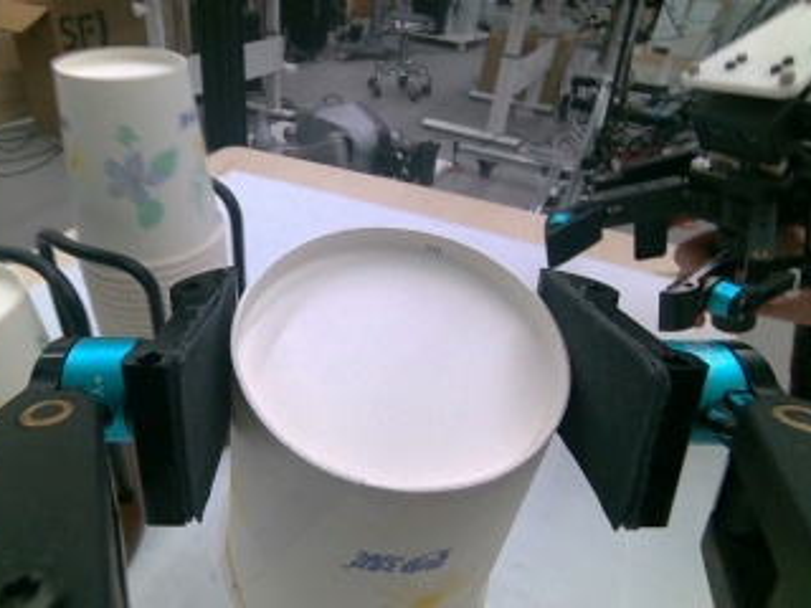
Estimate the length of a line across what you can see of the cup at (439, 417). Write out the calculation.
True size ≈ 5.0 cm
Endpoints: (234, 417), (561, 417)
Apparent size = 561 - 234 = 327 px
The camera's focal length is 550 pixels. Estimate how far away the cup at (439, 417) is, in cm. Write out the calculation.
Depth = focal length * true size / apparent size = 550 * 5.0 / 327 = 8.4 cm
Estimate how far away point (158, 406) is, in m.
0.07
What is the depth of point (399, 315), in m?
0.10
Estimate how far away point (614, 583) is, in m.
0.26
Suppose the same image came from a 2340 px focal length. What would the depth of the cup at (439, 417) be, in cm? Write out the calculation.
Depth = focal length * true size / apparent size = 2340 * 5.0 / 327 = 35.8 cm
